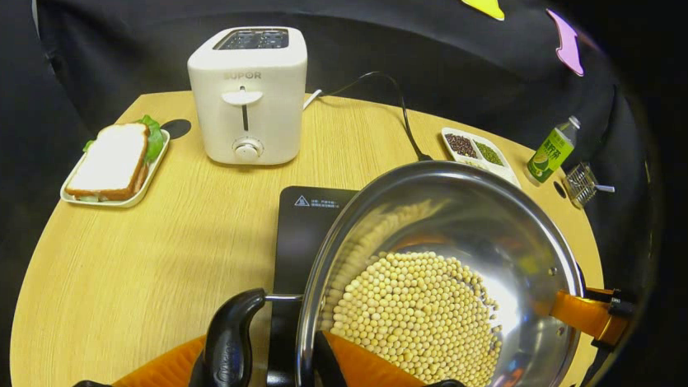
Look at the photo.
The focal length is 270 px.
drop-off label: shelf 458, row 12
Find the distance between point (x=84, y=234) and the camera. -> approximately 18.9 cm
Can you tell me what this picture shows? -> A metal pot of round, pale yellow beans is held over a wooden table with a white toaster, a sandwich, a divided dish and a bottle on it.
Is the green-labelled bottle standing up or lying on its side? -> The green-labelled bottle is standing upright, though it looks tilted in this view.
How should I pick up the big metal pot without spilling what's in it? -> Hold both handles, keep it level
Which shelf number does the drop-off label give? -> The drop-off label gives shelf 458.
